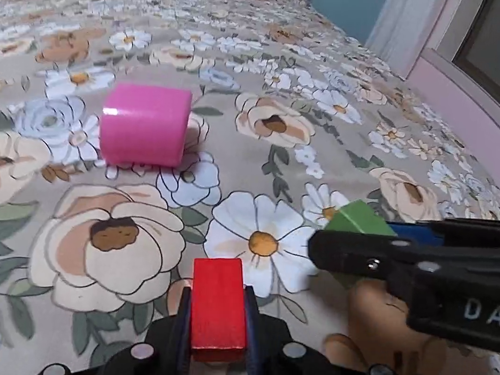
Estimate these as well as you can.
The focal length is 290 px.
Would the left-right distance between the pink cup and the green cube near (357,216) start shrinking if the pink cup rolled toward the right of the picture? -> Yes.
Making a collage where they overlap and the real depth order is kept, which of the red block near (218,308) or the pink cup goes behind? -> The pink cup.
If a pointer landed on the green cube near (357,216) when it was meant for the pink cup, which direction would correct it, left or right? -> Left.
